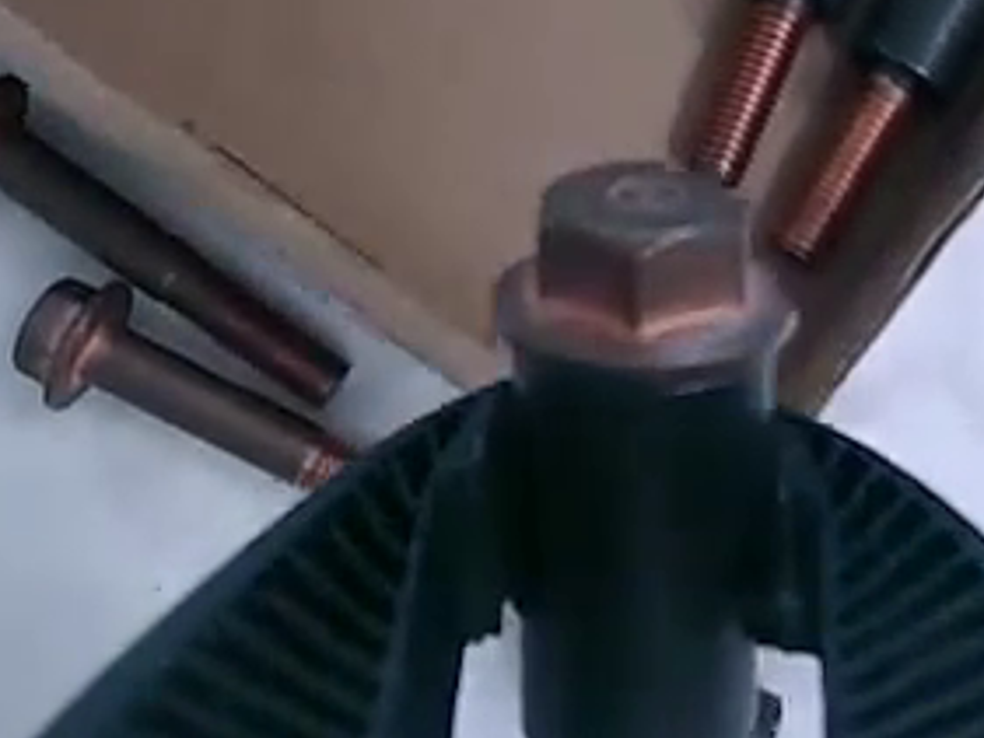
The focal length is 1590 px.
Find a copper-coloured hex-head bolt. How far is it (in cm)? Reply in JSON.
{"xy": [78, 341], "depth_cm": 23.4}
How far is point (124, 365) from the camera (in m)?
0.237
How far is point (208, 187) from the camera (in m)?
0.218
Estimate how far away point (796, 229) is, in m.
0.246
